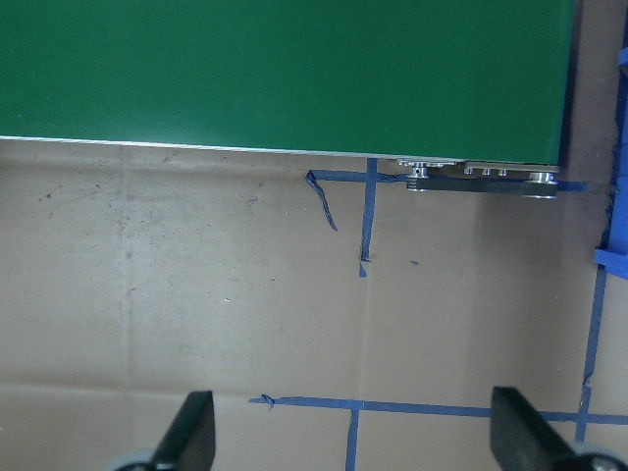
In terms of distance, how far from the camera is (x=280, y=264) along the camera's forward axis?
18.56 inches

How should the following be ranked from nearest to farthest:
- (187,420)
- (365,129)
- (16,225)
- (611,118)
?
(187,420) → (365,129) → (611,118) → (16,225)

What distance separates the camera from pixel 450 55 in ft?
1.233

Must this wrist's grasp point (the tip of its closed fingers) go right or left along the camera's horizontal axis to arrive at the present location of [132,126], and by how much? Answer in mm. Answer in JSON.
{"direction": "left", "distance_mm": 168}

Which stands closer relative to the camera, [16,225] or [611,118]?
[611,118]

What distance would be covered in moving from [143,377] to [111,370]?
3.6cm

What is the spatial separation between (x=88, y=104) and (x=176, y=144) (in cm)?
8.3

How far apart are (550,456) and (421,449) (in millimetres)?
422

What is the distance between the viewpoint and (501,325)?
1.544 feet

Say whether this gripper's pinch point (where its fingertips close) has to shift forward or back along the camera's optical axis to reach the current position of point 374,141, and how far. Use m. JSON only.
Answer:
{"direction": "forward", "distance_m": 0.224}

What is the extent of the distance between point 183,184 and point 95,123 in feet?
0.336

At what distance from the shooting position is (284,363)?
48.3 cm

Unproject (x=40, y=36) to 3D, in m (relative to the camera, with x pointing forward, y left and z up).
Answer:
(0.385, 0.234, 0.169)

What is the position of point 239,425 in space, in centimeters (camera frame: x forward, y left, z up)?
(49.3, 8.2, -20.5)

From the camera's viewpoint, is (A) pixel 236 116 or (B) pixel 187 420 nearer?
(B) pixel 187 420

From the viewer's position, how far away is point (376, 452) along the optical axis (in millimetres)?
491

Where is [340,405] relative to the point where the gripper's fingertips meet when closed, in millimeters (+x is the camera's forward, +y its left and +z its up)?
(326, -14, -124)

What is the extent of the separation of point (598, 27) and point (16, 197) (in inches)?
23.79

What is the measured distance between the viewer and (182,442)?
0.115m

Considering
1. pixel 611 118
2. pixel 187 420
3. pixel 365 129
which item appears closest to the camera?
pixel 187 420

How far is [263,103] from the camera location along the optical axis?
0.384 meters

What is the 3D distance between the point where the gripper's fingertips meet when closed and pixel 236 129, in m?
0.282

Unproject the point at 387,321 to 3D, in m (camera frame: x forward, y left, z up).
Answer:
(0.474, -0.074, -0.089)

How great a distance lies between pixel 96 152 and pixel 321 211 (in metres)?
0.236

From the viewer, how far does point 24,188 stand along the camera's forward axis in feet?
1.544

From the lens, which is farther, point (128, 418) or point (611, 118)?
point (128, 418)

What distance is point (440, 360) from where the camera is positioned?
0.477 metres
